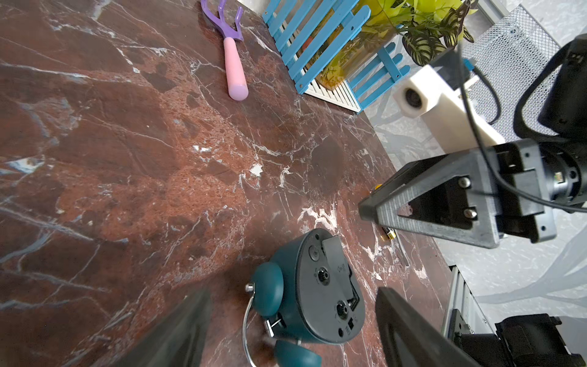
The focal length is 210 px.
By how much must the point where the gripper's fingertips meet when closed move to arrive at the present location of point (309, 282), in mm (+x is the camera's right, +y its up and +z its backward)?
(13, -22, -64)

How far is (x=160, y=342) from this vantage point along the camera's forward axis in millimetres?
64

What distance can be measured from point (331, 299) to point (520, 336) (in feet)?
1.23

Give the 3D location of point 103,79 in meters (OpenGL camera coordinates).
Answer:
(-0.161, 0.082, -0.176)

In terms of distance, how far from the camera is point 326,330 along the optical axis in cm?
15.1

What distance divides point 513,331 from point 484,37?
633 mm

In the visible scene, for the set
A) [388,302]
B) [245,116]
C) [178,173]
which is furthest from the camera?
[245,116]

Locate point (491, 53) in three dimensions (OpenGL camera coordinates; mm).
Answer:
(520, 315, -535)

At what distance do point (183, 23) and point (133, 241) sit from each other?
10.88 inches

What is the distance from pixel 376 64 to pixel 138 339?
69.7 centimetres

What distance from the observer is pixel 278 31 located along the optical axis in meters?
0.45

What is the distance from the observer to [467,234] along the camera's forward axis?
5.80 inches

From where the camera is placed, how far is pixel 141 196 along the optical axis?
157 millimetres

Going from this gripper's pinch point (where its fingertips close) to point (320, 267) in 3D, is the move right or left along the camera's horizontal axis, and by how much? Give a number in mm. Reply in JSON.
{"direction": "right", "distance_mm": 24}

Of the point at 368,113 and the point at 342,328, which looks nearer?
the point at 342,328

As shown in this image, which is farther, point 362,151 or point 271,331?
point 362,151

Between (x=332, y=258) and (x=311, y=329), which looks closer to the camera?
(x=311, y=329)

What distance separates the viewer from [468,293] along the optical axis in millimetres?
594

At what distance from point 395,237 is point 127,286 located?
1.410 ft

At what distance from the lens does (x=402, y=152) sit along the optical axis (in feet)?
2.34

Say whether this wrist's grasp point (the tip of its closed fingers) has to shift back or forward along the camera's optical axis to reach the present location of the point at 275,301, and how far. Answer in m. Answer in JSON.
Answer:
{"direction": "forward", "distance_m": 0.055}

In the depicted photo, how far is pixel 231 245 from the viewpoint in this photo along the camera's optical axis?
0.19 meters

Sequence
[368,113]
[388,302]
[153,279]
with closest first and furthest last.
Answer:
[388,302], [153,279], [368,113]

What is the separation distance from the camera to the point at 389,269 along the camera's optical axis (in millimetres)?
359

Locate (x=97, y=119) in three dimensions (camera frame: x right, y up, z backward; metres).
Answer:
(-0.151, 0.045, -0.159)

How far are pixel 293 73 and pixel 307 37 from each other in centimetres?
6.5

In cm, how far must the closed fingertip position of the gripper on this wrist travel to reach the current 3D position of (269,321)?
8.3
